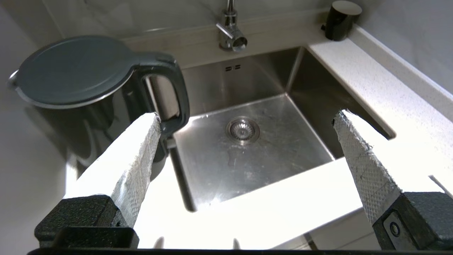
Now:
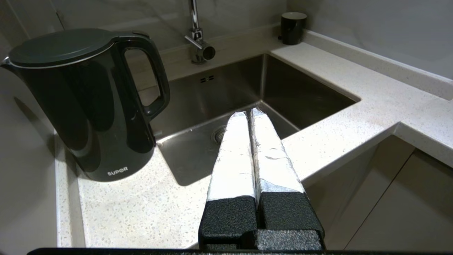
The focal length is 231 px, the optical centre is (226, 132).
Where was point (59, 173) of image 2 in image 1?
[69, 180]
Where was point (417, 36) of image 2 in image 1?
out of view
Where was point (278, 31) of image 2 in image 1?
[323, 19]
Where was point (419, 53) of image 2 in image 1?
out of view
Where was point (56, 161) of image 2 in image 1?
[67, 166]
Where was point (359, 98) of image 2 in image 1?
[394, 134]
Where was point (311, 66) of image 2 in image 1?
[351, 76]
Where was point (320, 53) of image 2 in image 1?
[364, 59]
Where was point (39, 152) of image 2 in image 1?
[50, 164]
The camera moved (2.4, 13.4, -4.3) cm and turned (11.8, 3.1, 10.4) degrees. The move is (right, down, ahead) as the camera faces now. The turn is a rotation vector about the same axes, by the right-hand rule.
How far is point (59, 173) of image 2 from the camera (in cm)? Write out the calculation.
In image 1: (69, 180)
Lens distortion: small
Corrected for the turn = (69, 180) rotated by (-11.8, -3.1, -10.4) degrees = (53, 269)
Parallax in y = 269 - 173 = 96 px
Pixels from centre = 269 - 132 = 137 px
Depth = (focal length × move down - pixels from centre × move ahead) / parallax = (231 × 13.4 - 137 × (-4.3)) / 96 = (3095.4 - (-589.1)) / 96 = 3684.5 / 96 = 38.4 cm
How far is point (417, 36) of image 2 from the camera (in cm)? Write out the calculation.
In image 1: out of view, so can't triangulate
Depth by eye ≈ 59.4 cm
